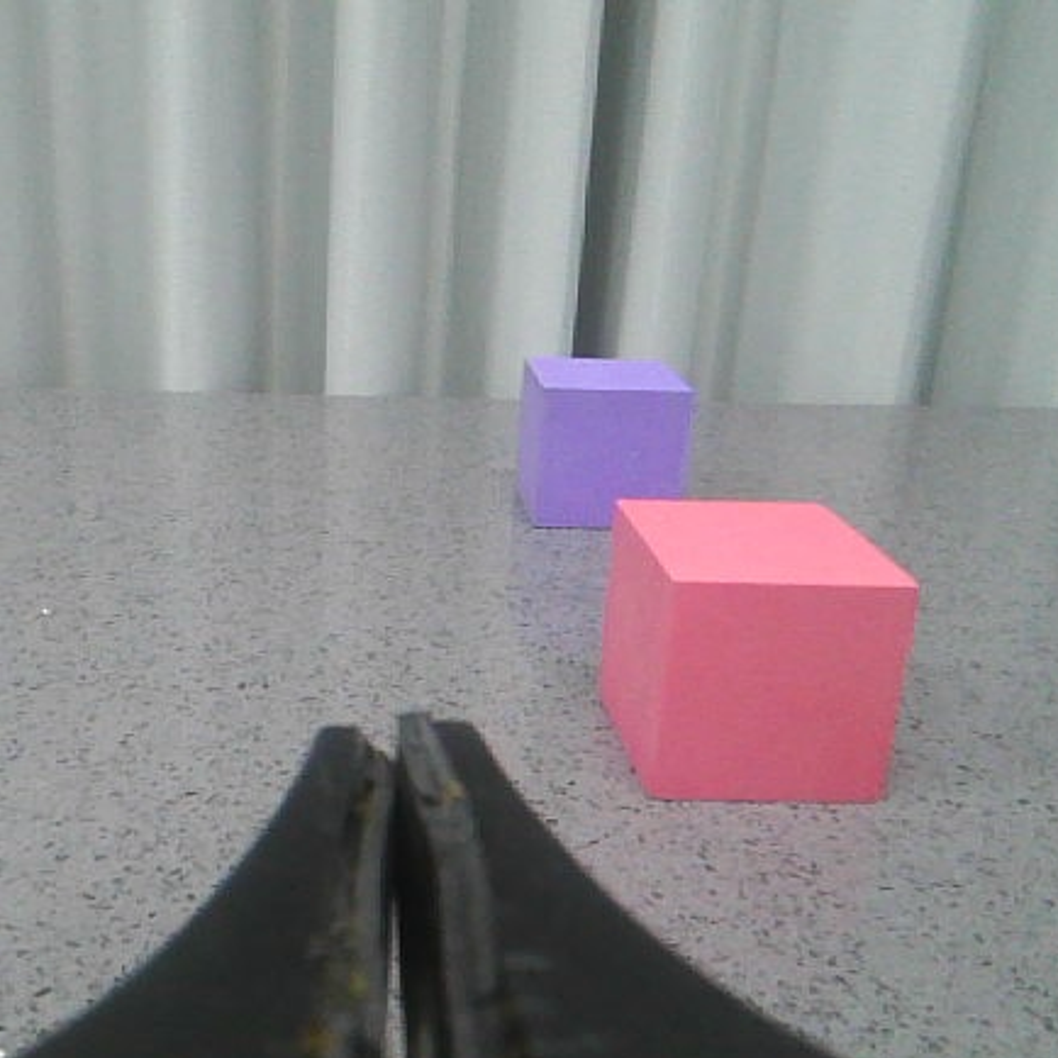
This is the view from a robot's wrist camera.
Q1. If you set aside whichever of the purple cube located at 608,425 and the pinkish-red cube located at 759,622 is farther from the camera, is the purple cube located at 608,425 what remains?
A1. No.

Q2. When painting this scene from back to front, would the pinkish-red cube located at 759,622 be painted after the purple cube located at 608,425?
A2. Yes.

Q3. If the goal is to get the pinkish-red cube located at 759,622 farther from the photo's vertical midline, should I tap its left or right side?
A3. Left.

